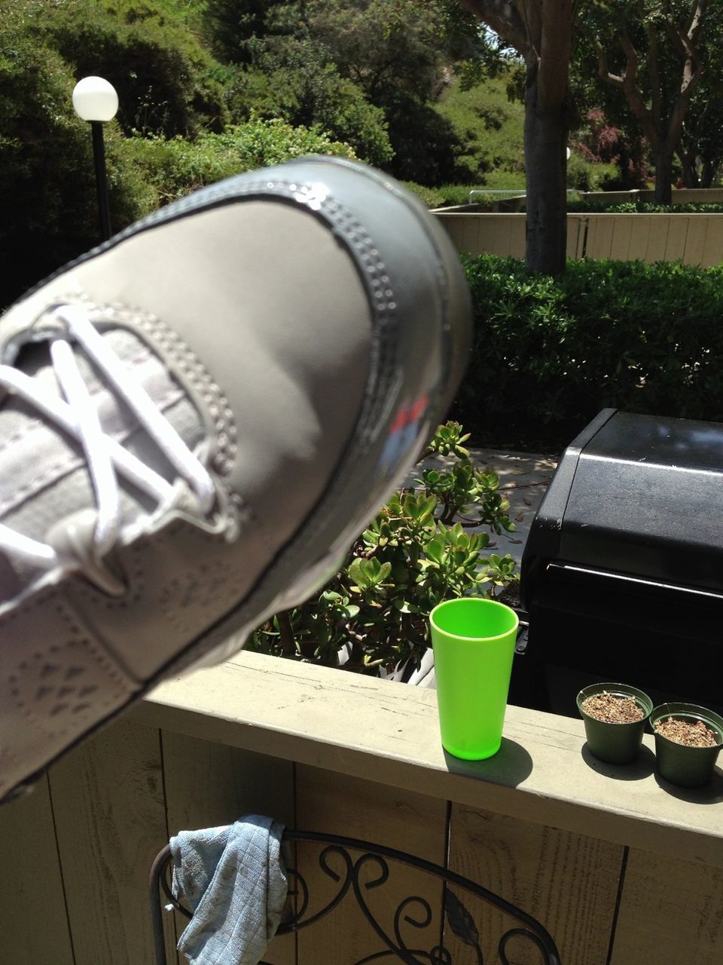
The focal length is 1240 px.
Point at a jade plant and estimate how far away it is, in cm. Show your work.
Location: (403, 568)
Opposite edges: (297, 658), (495, 476)
Apparent size = sqrt((495 - 297)^2 + (658 - 476)^2) = 269 px
Real size: about 38.3 cm
Distance = focal length * real size / apparent size = 1240 * 38.3 / 269 = 176.6 cm
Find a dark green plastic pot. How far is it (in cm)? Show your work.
Location: (614, 733)
Opposite edges: (611, 683), (617, 764)
Apparent size = sqrt((617 - 611)^2 + (764 - 683)^2) = 81 px
Real size: about 8.1 cm
Distance = focal length * real size / apparent size = 1240 * 8.1 / 81 = 124.0 cm
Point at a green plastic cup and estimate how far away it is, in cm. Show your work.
Location: (471, 672)
Opposite edges: (471, 758), (474, 596)
Apparent size = sqrt((474 - 471)^2 + (758 - 596)^2) = 162 px
Real size: about 16.2 cm
Distance = focal length * real size / apparent size = 1240 * 16.2 / 162 = 124.0 cm
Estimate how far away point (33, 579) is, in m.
0.778
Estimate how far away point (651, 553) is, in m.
1.463
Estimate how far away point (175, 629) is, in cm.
78.8
